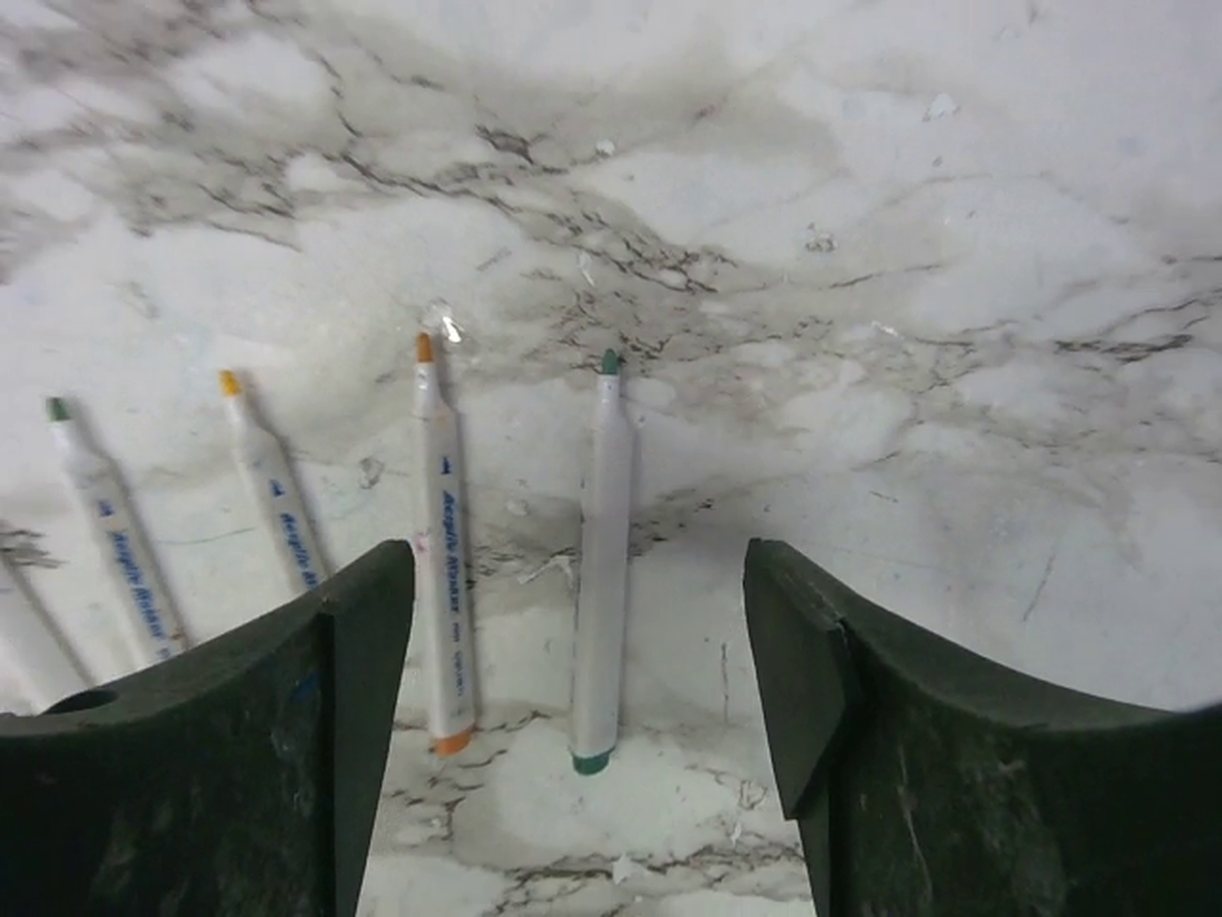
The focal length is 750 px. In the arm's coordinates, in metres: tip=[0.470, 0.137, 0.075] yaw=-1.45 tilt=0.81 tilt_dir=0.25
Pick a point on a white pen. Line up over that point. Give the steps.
White pen: pixel (608, 478)
Spot straight below the gripper: (609, 516)
Error right in the picture ≈ 0.000 m
Error up in the picture ≈ 0.010 m
Picture right, in the arm's axes = (cos(yaw), sin(yaw)) = (cos(-1.45), sin(-1.45)) = (0.121, -0.993)
Picture up, in the arm's axes = (-sin(yaw), cos(yaw)) = (0.993, 0.121)
Move = error right * picture right + error up * picture up = 0.000 * (0.121, -0.993) + 0.010 * (0.993, 0.121) = (0.010, 0.001) m
New position = tip + move = (0.470, 0.137) + (0.010, 0.001) = (0.480, 0.138) m
Length of the move = sqrt(0.010^2 + 0.001^2) = 0.010 m
Lined up before moving (within 0.02 m)? 0.010 < 0.02, so yes
